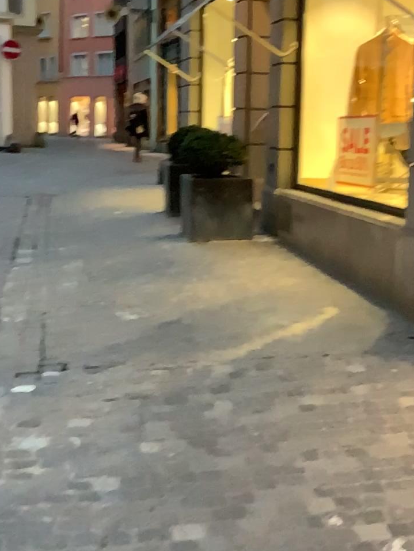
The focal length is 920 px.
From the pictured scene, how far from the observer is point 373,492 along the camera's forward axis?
10.0 feet

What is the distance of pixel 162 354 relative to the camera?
4.69m

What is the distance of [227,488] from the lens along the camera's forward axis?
312 centimetres

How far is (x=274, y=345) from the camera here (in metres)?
4.84

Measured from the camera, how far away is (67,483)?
315 centimetres
